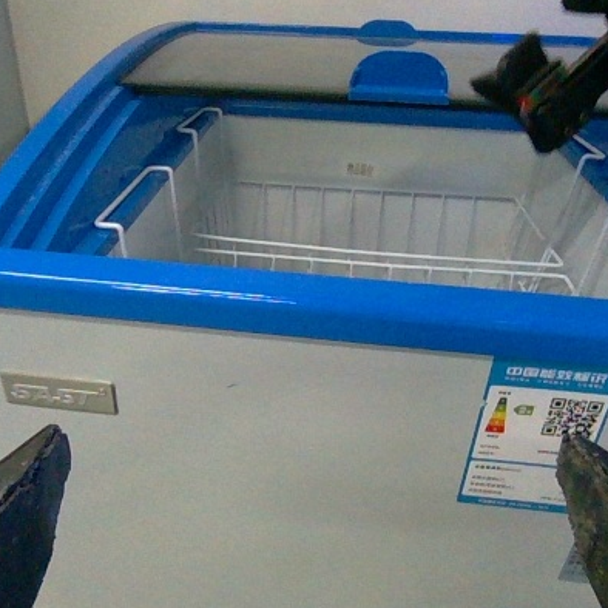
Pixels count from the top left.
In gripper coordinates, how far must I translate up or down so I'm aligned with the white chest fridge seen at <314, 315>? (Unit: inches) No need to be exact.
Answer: The gripper should go 3 in down.
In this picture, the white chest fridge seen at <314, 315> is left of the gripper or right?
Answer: Right, judging by the image.
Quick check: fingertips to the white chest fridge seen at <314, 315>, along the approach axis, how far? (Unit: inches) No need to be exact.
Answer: Roughly 8 in.
